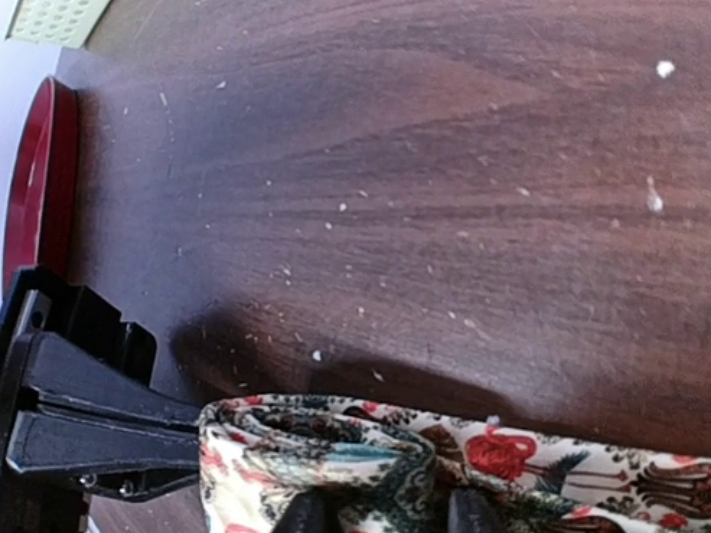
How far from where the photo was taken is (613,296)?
81 millimetres

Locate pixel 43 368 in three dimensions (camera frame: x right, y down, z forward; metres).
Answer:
(-0.096, 0.032, 0.129)

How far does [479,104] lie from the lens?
0.102 meters

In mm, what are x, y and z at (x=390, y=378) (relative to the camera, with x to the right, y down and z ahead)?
(8, 27, 116)

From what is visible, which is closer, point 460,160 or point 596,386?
point 596,386

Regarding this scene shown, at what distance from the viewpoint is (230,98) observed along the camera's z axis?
178 millimetres

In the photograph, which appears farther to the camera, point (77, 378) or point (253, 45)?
point (253, 45)

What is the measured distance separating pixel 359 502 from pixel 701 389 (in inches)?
2.58

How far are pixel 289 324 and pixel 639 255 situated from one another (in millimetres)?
97

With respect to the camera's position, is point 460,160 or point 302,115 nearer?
point 460,160

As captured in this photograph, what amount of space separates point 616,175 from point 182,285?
0.164 meters

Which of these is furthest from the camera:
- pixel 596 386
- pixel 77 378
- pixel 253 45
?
pixel 253 45

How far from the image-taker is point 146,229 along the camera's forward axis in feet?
0.733

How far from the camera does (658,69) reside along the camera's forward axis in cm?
7.5

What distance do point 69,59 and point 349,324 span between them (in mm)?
510

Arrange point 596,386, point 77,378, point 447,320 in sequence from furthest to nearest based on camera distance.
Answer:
point 77,378 → point 447,320 → point 596,386

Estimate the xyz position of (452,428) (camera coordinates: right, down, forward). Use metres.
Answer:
(0.020, 0.034, 0.098)

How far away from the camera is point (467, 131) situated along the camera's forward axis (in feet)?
0.343

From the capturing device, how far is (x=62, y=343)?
0.134 m

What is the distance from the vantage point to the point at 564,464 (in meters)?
0.080

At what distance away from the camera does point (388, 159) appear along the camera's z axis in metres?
0.120

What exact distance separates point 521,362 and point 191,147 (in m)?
0.162

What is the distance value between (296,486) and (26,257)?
555 millimetres
